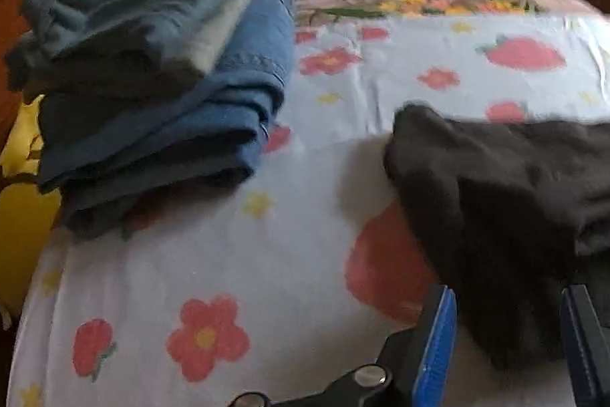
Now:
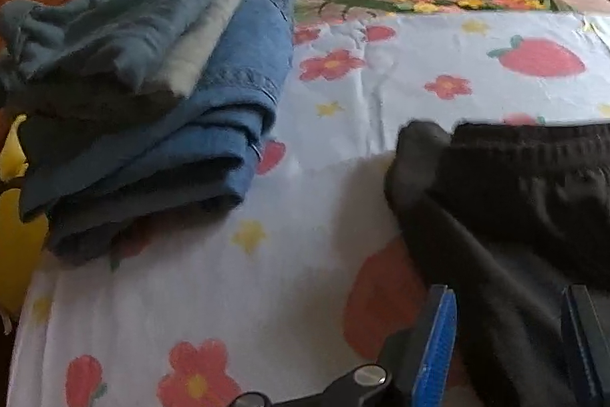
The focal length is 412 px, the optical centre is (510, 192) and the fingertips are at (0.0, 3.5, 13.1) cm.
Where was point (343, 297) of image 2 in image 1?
[346, 255]
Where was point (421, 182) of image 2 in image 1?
[418, 156]
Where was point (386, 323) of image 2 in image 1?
[386, 275]
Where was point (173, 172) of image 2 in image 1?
[188, 145]
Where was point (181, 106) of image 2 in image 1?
[199, 85]
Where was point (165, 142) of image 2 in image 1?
[182, 117]
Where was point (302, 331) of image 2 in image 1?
[308, 286]
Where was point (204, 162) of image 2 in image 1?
[218, 135]
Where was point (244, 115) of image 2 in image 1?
[257, 94]
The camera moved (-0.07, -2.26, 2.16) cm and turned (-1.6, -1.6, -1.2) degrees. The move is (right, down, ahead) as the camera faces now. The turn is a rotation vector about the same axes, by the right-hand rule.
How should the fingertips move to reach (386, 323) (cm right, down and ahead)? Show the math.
In image 1: (386, 275)
Lens distortion: too large to triangulate
Depth by eye: about 15.8 cm
Right of the camera: about -5.1 cm
Down from the camera: about 5.4 cm
From the fingertips = (right, down, depth) - fingertips = (-5.1, 5.4, 15.8) - (0.0, 3.5, 13.1) = (-5.1, 1.9, 2.7) cm
Between the fingers? no
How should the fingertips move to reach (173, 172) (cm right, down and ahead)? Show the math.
In image 1: (188, 145)
Lens distortion: too large to triangulate
Depth by eye: about 14.5 cm
Right of the camera: about -15.9 cm
Down from the camera: about -0.9 cm
From the fingertips = (right, down, depth) - fingertips = (-15.9, -0.9, 14.5) - (0.0, 3.5, 13.1) = (-15.9, -4.4, 1.4) cm
Between the fingers? no
